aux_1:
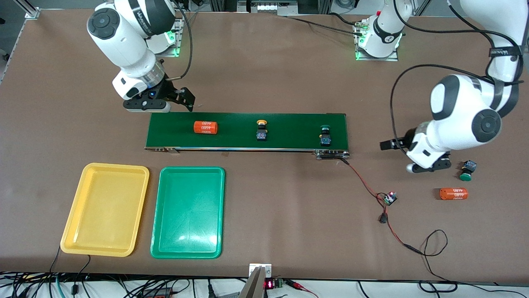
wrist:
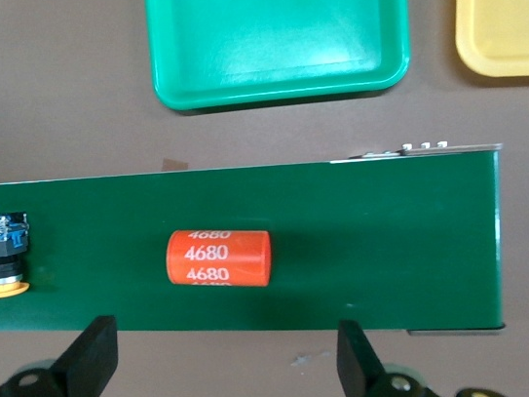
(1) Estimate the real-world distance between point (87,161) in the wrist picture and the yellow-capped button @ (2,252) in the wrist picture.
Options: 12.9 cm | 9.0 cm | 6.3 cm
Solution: 12.9 cm
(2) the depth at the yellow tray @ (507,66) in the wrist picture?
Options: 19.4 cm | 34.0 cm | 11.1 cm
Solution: 34.0 cm
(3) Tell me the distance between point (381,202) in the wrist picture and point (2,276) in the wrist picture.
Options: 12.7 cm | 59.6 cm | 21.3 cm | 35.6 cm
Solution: 35.6 cm
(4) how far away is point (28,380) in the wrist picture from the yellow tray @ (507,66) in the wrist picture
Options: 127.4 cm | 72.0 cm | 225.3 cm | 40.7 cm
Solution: 40.7 cm
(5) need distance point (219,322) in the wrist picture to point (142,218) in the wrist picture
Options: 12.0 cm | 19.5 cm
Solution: 12.0 cm
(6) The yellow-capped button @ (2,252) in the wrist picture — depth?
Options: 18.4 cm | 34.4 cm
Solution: 34.4 cm
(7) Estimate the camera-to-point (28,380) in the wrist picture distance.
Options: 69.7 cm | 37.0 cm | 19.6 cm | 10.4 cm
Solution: 10.4 cm
